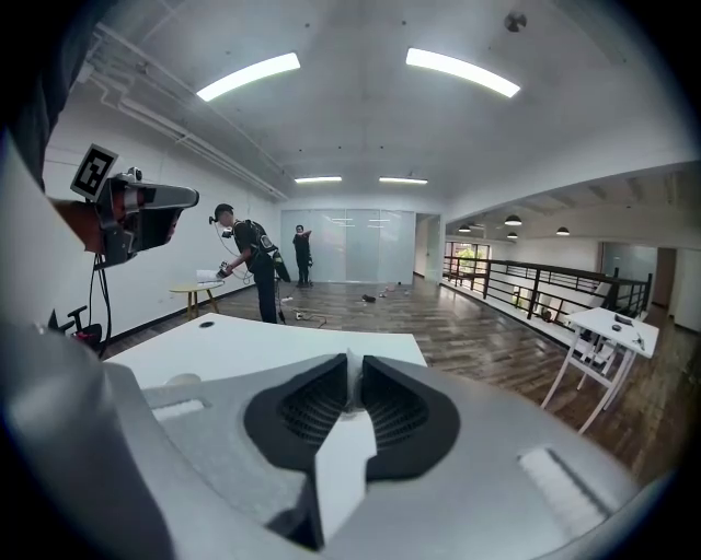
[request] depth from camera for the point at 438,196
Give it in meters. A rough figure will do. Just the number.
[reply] 4.6
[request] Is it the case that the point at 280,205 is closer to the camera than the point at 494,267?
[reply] No
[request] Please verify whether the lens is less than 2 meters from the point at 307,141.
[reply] No
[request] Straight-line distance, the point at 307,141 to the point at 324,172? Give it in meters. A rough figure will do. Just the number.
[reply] 1.2
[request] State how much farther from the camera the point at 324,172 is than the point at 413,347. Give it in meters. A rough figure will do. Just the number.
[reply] 3.9
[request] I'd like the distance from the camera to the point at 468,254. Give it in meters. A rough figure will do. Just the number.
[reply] 4.3
